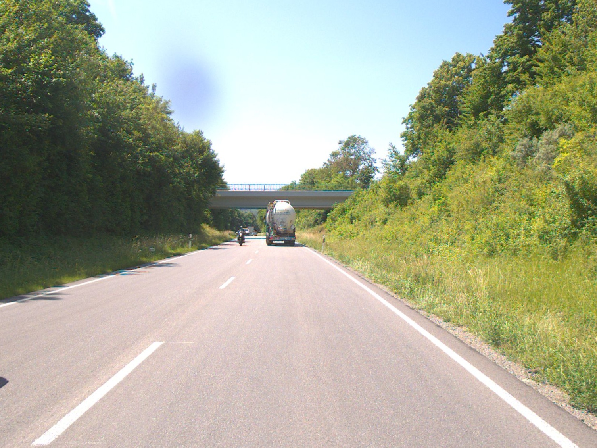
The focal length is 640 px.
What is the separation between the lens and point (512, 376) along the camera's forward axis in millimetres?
6683

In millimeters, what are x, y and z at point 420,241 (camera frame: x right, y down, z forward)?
(6418, 885, 33599)

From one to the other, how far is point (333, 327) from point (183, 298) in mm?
4948

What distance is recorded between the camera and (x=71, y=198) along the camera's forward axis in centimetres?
3127

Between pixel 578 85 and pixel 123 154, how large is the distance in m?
26.7

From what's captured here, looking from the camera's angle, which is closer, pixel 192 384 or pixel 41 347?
pixel 192 384

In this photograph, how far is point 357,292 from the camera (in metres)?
15.7

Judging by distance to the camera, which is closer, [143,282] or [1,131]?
[143,282]

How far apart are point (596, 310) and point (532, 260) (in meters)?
6.14

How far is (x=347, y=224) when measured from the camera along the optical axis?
74208mm

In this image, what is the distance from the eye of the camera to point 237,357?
7602 millimetres

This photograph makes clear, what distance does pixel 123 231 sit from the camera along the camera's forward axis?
42360 millimetres

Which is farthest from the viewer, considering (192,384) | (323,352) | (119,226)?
(119,226)

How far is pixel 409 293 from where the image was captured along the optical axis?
14.8m

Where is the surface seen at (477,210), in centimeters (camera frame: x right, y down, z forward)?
(865, -62, 3091)

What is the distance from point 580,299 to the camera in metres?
14.1

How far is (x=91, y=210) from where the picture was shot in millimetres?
34357

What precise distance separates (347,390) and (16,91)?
21247 mm

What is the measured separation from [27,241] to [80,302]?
1389cm

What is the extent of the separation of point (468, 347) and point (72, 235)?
89.6ft

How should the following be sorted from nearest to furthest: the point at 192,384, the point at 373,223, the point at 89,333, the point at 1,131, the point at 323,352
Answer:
the point at 192,384 → the point at 323,352 → the point at 89,333 → the point at 1,131 → the point at 373,223

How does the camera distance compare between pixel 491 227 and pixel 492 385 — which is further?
pixel 491 227

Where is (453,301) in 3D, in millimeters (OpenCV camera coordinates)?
(3262, 1558, 13393)
